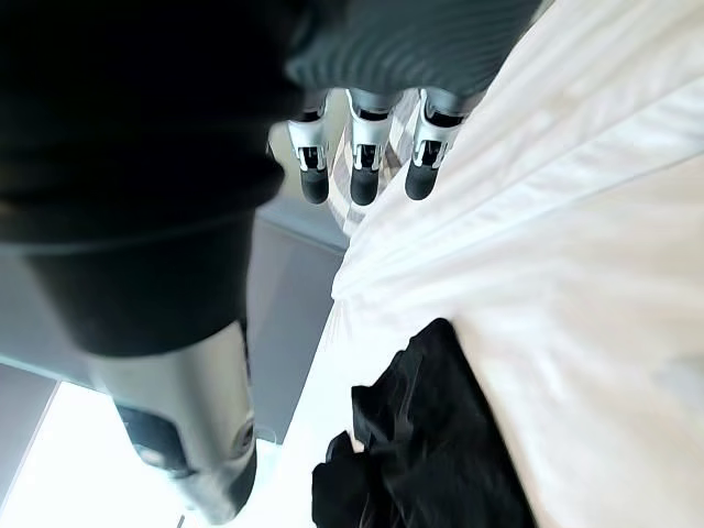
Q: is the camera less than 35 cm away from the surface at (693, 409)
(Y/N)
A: Y
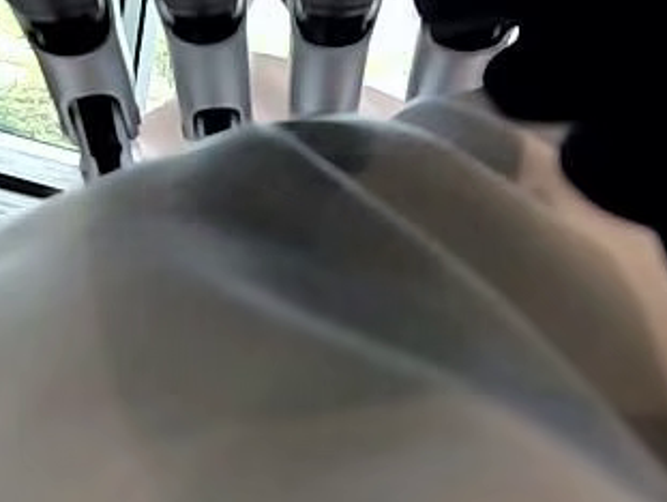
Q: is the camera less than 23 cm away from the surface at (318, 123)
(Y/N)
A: Y
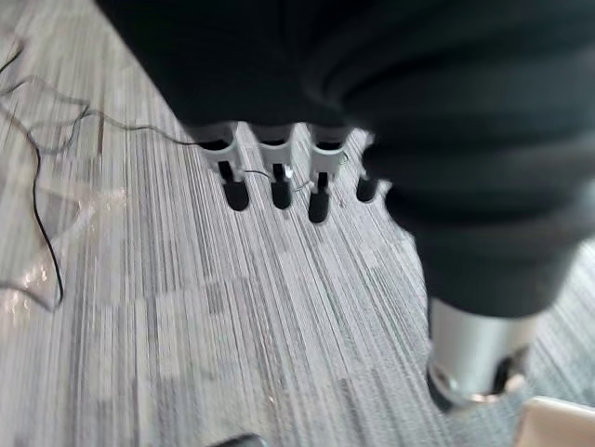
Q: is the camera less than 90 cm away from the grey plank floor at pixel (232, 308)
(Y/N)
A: Y
